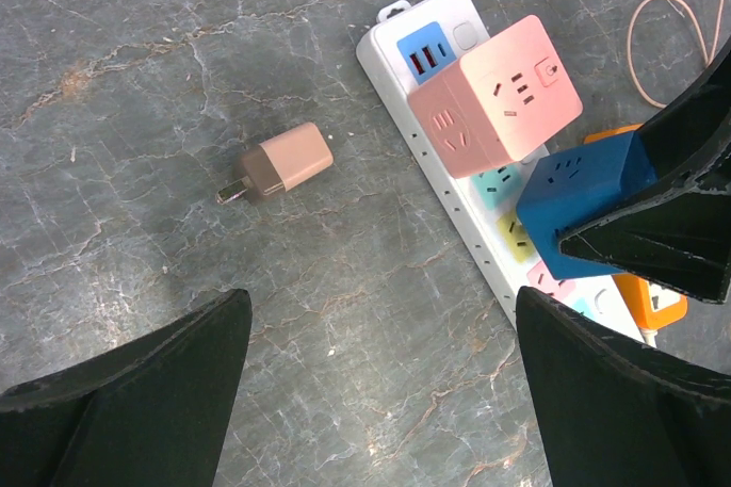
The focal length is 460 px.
Swiping the small pink charger at pixel (491, 107) toward the gripper: left or right, from the camera's view? Answer in JSON.
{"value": "left"}
Going to the small tan charger at pixel (291, 157) after the small pink charger at pixel (491, 107), would the gripper head left or right? Answer in JSON.
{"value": "left"}
